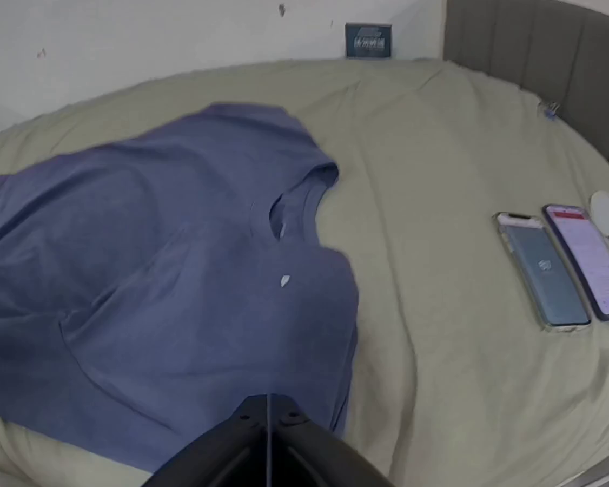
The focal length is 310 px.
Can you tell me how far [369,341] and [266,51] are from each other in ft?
3.657

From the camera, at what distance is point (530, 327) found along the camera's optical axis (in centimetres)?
20.6

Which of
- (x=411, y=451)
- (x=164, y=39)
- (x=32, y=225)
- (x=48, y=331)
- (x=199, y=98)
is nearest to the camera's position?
(x=411, y=451)

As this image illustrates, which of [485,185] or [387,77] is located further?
[387,77]

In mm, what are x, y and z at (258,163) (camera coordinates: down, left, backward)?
(-94, 53, -351)

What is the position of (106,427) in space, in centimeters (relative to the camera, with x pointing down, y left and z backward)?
(12.3, 13.0, -15.1)

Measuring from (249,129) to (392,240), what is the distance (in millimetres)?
249

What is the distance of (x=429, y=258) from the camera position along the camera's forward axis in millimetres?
259

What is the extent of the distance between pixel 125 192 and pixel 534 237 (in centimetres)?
46.8

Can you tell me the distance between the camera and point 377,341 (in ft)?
0.670

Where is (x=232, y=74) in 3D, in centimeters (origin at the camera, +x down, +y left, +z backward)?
(-49.1, 19.4, -78.5)

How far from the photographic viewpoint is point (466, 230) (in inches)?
11.28

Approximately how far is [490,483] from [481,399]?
0.058 m

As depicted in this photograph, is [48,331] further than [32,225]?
No

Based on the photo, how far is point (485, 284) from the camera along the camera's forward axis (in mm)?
238

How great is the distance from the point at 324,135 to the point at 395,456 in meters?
0.395

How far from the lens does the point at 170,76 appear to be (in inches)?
35.69

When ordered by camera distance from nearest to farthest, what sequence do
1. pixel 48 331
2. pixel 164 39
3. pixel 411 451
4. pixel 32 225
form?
pixel 411 451, pixel 48 331, pixel 32 225, pixel 164 39

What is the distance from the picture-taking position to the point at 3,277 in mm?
231

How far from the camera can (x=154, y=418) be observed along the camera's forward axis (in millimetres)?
156

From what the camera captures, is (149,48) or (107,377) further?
(149,48)

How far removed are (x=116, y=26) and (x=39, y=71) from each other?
16.32 inches

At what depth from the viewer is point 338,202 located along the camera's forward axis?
31.6 centimetres
